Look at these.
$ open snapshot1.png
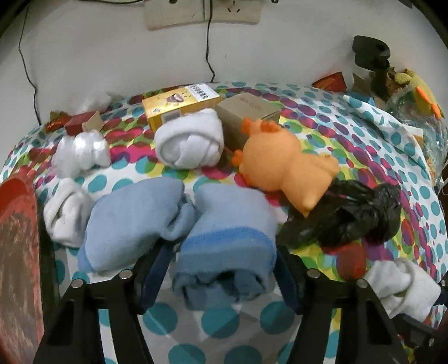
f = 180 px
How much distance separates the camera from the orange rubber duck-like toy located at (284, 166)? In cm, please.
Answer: The camera is 11.5 cm from the orange rubber duck-like toy located at (284, 166).
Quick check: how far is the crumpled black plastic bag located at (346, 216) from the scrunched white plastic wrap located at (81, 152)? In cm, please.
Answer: About 24.2 cm.
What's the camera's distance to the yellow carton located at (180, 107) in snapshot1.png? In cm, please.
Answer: Looks like 17.6 cm.
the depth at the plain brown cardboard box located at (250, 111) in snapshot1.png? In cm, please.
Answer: 14.5 cm.
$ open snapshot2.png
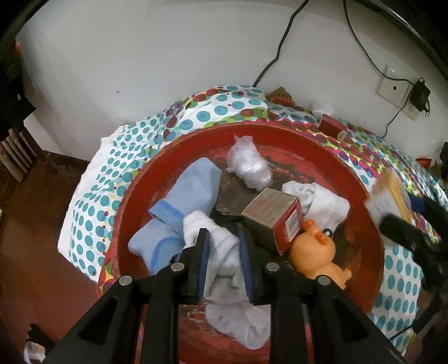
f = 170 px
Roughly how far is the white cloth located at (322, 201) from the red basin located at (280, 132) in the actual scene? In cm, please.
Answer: Around 12.9 cm, point to point.
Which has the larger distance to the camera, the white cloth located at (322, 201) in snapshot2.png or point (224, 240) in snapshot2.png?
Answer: The white cloth located at (322, 201) in snapshot2.png sits farther back.
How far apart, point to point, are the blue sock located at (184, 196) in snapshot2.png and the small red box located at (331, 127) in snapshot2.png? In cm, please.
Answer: They're about 30.6 cm apart.
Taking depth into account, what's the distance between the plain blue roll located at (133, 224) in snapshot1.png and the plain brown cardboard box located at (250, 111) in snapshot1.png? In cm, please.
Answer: Estimated: 12.5 cm.
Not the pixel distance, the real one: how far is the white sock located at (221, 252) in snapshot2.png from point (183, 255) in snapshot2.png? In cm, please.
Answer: approx 3.4 cm
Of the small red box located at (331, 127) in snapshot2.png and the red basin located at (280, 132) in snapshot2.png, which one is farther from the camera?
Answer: Farther: the small red box
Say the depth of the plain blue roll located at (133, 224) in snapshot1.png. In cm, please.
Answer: 8.9 cm.
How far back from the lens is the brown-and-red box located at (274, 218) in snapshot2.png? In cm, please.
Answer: 14.1 cm from the camera.
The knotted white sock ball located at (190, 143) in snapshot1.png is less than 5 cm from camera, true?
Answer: no
